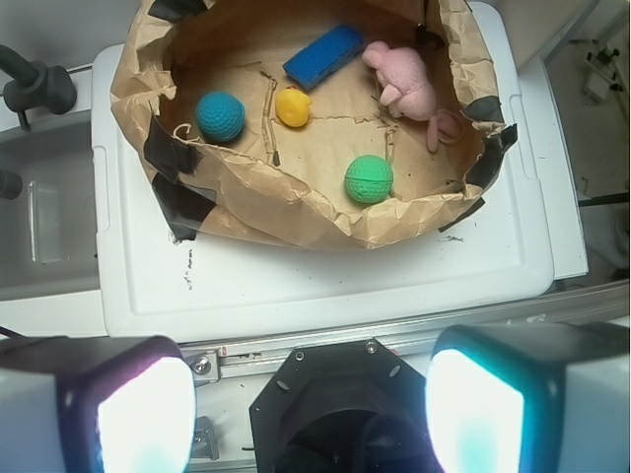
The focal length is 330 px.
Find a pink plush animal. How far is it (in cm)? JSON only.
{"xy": [408, 96], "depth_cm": 26.6}
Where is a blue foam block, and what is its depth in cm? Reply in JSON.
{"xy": [331, 51], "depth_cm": 28.6}
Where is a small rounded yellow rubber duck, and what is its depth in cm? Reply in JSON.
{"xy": [292, 102], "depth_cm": 27.8}
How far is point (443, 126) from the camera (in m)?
0.286
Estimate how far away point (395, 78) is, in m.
0.261
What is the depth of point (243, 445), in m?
0.284
